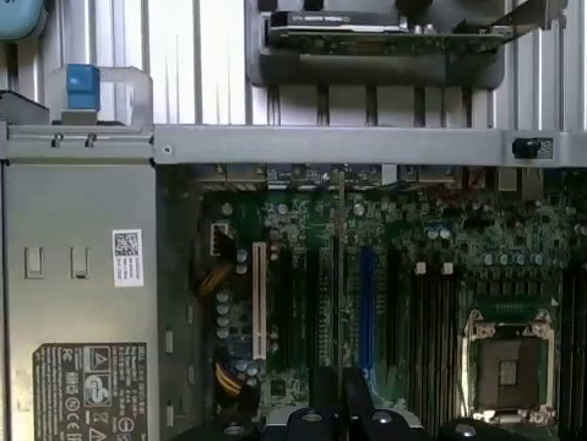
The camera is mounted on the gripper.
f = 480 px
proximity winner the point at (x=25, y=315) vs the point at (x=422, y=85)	The point at (x=25, y=315).
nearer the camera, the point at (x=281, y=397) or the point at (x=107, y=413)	The point at (x=107, y=413).
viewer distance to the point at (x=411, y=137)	22 centimeters.
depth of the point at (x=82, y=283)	21 centimeters.
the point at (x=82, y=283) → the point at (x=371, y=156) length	14 centimeters.
